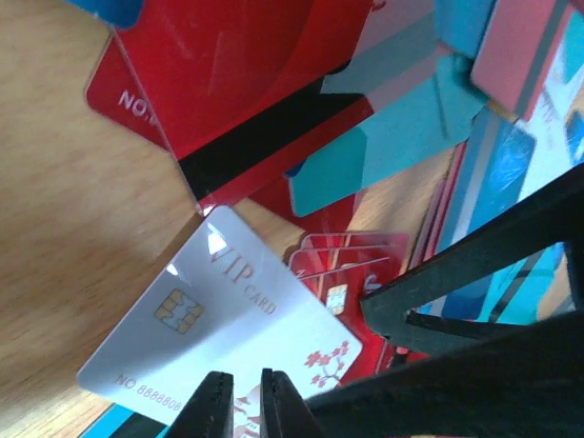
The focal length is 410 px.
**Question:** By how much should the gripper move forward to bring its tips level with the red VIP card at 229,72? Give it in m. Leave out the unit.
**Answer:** 0.025

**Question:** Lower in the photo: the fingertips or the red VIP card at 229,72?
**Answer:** the fingertips

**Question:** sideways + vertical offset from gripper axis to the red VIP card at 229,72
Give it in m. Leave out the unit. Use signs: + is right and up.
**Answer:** -0.004, 0.067

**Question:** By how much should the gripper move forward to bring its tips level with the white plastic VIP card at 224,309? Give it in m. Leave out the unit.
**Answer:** 0.020

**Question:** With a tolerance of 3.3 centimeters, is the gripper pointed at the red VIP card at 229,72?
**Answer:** no

